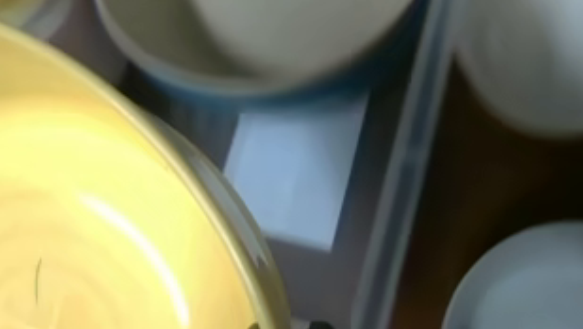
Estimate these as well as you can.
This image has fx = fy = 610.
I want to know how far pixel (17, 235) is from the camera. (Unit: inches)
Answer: 5.4 in
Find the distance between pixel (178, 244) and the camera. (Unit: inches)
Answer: 5.2 in
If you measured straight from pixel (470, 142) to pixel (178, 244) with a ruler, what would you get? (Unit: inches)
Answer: 9.4 in
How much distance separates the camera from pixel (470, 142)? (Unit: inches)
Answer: 13.2 in
